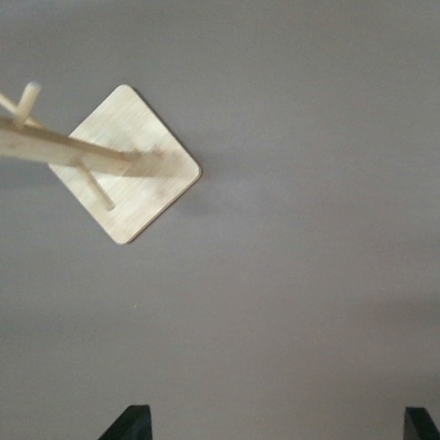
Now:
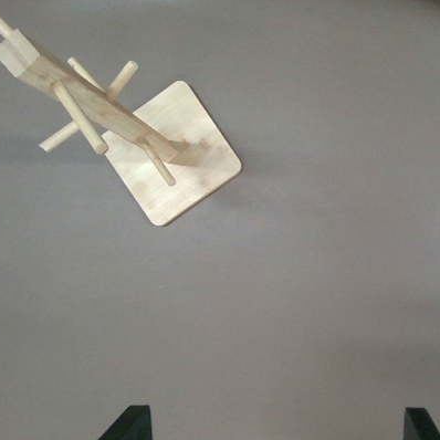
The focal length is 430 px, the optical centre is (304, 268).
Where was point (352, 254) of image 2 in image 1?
[330, 252]
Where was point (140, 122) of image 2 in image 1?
[72, 142]
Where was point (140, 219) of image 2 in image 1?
[103, 238]
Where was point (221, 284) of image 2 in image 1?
[196, 298]
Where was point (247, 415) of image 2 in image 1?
[239, 429]
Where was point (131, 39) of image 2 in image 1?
[65, 45]
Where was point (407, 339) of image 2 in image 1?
[399, 337]
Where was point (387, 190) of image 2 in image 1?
[361, 178]
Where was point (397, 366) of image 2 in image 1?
[391, 366]
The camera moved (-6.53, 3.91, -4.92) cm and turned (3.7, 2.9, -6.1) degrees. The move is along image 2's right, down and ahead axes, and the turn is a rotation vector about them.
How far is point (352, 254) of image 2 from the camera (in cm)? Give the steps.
In image 1: (330, 252)
Lens distortion: small
Corrected for the turn = (330, 252) rotated by (-3.7, -2.9, 6.1) degrees = (308, 281)
Shift in x = 308 − 352 = -44 px
Pixels from centre = 308 − 304 = 4 px
Depth = (focal length × move right − pixels from centre × move ahead) ÷ shift = (430 × (-6.53) − 4 × (-4.92)) ÷ (-44) = (-2807.9 − (-19.68)) ÷ (-44) = -2788.22 ÷ (-44) = 63.4 cm
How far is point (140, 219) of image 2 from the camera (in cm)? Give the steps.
In image 1: (103, 238)
Lens distortion: small
Corrected for the turn = (103, 238) rotated by (-3.7, -2.9, 6.1) degrees = (80, 243)
Shift in x = 80 − 140 = -60 px
Pixels from centre = 80 − 304 = -224 px
Depth = (focal length × move right − pixels from centre × move ahead) ÷ shift = (430 × (-6.53) − (-224) × (-4.92)) ÷ (-60) = (-2807.9 − 1102.08) ÷ (-60) = -3909.98 ÷ (-60) = 65.2 cm
